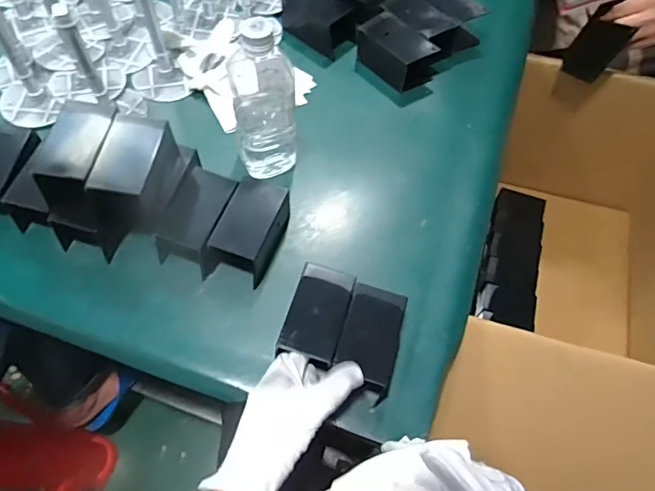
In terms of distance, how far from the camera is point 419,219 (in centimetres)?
59.7

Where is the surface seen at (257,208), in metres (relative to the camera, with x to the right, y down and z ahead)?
(-0.076, -0.040, 0.528)

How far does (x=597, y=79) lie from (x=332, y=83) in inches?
17.57

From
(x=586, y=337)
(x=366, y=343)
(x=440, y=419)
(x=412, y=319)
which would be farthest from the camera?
(x=586, y=337)

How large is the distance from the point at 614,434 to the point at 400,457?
0.321 m

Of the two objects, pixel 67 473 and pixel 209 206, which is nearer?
pixel 209 206

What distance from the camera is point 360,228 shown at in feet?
1.928

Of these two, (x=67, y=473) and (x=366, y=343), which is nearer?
(x=366, y=343)

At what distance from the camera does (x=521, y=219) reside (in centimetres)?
95.9

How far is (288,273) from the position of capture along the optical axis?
1.797 ft

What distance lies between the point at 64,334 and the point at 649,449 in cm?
67.6

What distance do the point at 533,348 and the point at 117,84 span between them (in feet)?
2.080

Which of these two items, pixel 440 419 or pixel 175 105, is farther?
pixel 175 105

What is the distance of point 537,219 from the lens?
980 mm

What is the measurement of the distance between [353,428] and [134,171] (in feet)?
1.095

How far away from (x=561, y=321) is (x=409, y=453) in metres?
0.715

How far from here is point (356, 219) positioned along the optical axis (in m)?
0.594

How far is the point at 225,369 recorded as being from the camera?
505 mm

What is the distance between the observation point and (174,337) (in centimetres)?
51.9

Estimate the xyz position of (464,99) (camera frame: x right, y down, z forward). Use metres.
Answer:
(0.195, -0.208, 0.693)

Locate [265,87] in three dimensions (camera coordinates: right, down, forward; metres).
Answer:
(-0.070, -0.180, 0.555)

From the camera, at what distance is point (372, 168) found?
0.633 meters

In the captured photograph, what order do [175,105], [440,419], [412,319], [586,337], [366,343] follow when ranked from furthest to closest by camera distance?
[586,337] > [175,105] > [440,419] > [412,319] > [366,343]
